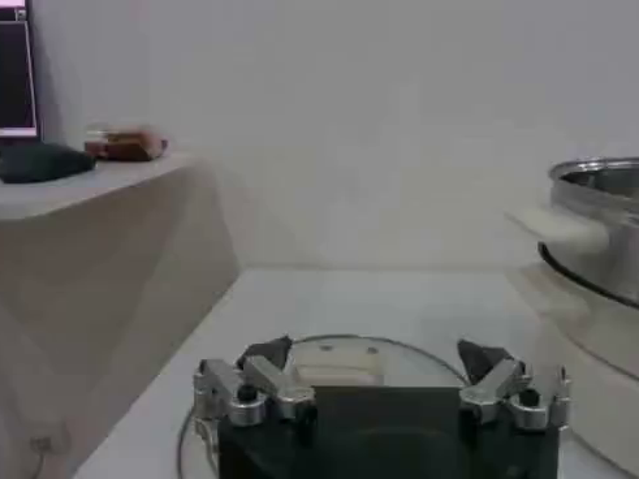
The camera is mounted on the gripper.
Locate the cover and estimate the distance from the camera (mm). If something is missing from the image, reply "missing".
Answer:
column 333, row 365, 453 mm
